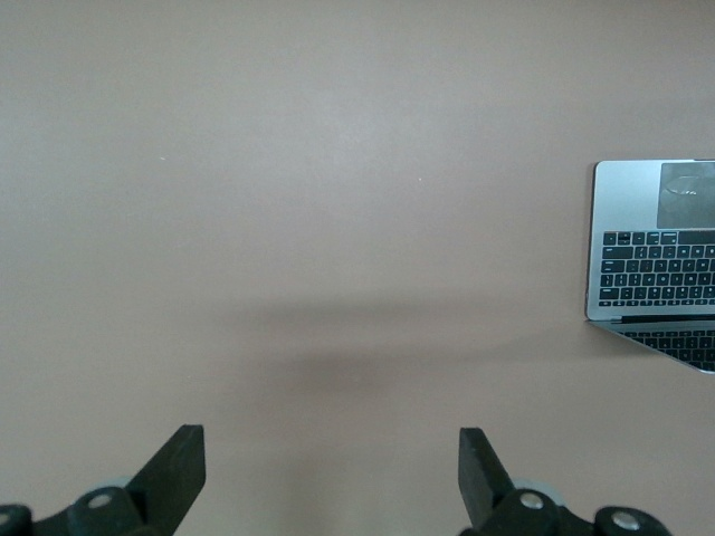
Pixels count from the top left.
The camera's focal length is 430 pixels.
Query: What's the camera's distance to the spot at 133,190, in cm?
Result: About 55.2 cm
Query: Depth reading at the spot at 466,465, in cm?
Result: About 14.6 cm
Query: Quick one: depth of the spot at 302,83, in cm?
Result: About 53.5 cm
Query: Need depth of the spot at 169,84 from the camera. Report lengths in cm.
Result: About 53.3 cm
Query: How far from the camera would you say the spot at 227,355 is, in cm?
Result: About 58.6 cm
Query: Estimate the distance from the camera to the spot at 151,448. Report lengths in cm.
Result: About 60.5 cm
